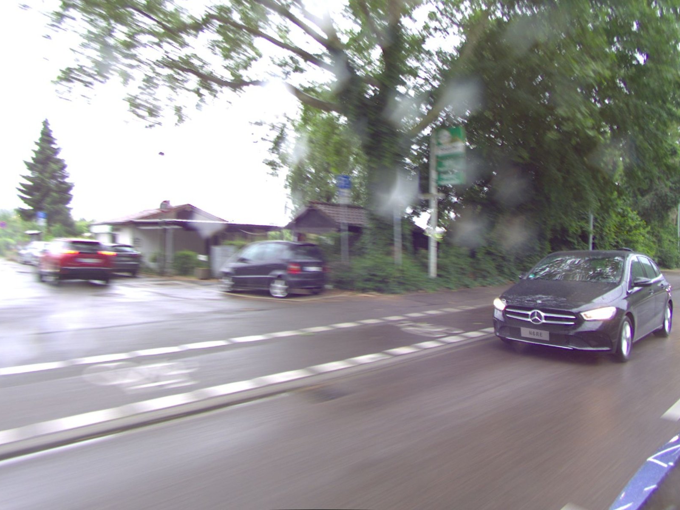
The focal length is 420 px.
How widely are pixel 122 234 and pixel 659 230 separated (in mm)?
41847

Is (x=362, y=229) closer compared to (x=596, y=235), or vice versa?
(x=362, y=229)

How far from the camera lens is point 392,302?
10.3 metres

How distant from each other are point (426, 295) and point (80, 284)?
34.3ft

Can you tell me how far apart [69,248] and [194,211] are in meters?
14.9

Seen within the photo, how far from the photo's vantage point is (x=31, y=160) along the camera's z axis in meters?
30.9

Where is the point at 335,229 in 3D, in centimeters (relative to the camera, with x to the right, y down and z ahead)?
(-20, -97, 1644)

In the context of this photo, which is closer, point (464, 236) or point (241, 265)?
point (241, 265)

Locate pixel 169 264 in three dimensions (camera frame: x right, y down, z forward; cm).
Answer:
(-784, 40, 1915)

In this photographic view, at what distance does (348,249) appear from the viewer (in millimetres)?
15839

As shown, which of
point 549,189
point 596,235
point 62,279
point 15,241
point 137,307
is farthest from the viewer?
point 15,241

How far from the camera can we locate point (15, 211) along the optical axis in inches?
1172

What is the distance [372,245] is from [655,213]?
33.1m

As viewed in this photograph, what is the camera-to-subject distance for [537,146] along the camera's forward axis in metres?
18.1

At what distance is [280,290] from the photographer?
11649 millimetres

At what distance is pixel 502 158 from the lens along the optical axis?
766 inches

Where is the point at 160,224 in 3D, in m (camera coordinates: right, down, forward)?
(-9.45, -1.57, 21.86)

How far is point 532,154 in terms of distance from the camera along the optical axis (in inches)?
695

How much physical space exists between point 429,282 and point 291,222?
7.90 m

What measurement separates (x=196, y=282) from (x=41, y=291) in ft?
15.2

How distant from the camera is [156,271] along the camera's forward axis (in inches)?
782

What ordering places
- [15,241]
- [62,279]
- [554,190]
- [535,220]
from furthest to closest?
[15,241] → [535,220] → [554,190] → [62,279]
